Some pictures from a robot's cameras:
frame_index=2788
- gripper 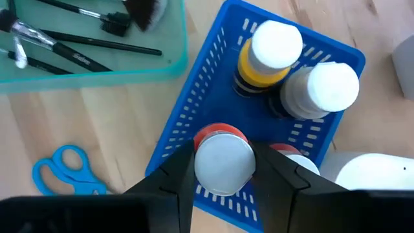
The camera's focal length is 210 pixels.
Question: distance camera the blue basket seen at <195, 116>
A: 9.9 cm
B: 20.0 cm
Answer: B

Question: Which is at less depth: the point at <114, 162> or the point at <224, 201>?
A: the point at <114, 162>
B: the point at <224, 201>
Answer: B

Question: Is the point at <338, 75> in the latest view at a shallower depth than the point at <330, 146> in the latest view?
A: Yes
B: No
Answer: A

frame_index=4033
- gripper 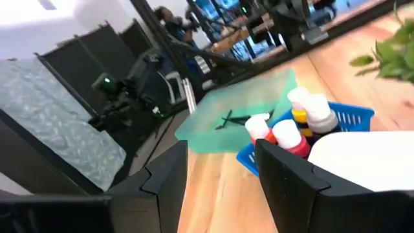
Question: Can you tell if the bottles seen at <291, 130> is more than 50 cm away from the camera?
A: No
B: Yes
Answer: A

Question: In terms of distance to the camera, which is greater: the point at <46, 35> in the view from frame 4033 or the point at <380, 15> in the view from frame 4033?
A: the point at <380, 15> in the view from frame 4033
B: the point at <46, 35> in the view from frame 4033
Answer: B

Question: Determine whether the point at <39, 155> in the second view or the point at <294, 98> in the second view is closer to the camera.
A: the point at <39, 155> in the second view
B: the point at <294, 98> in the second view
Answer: B

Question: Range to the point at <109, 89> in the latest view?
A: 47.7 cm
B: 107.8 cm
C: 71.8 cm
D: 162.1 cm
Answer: C

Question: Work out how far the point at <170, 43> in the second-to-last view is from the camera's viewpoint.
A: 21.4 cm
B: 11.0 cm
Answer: A

